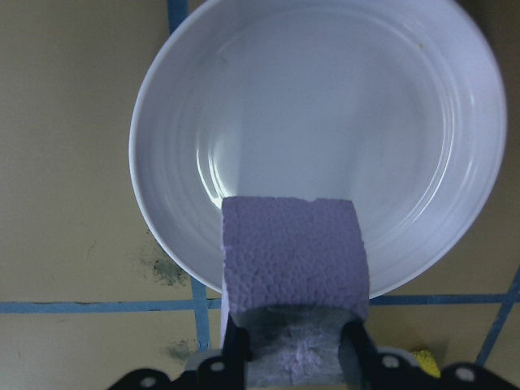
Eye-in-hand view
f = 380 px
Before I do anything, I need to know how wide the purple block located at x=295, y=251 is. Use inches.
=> 2.2 inches.
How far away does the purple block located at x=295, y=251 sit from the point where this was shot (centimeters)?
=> 14.8 centimeters.
